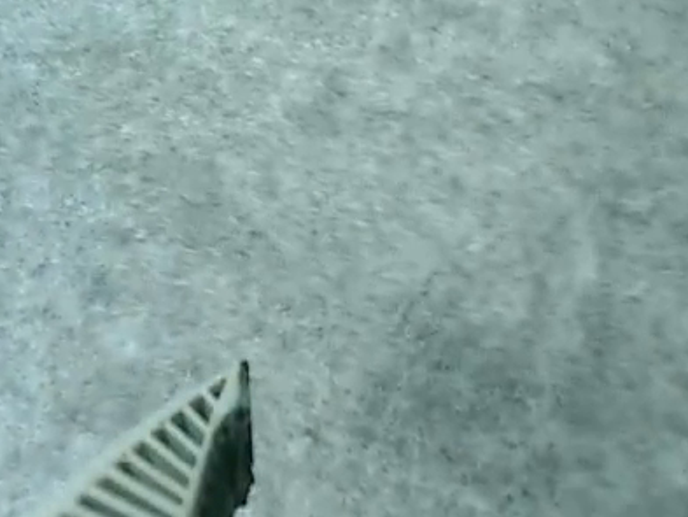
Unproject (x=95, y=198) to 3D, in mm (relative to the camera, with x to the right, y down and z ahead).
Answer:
(-65, -16, 205)

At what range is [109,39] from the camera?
212 mm

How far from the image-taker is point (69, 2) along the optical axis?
8.39 inches

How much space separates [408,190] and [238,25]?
0.212 ft

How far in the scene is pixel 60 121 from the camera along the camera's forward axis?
208 mm

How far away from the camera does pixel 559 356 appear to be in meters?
0.20

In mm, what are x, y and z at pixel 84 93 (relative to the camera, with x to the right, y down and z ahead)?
(-69, -44, 209)

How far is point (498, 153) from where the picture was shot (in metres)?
0.21

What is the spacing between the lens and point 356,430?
19.8 cm

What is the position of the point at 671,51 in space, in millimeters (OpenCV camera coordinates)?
(90, -57, 218)

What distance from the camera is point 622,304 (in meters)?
0.20

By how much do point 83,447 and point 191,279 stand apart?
0.05 m

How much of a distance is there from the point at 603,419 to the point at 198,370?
10.3 centimetres

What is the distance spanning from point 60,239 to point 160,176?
3.0 centimetres

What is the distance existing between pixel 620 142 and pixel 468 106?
0.138ft

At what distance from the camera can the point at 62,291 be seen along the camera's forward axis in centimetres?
20.1

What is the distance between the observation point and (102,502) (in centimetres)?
9.1

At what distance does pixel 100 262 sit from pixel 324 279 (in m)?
0.06
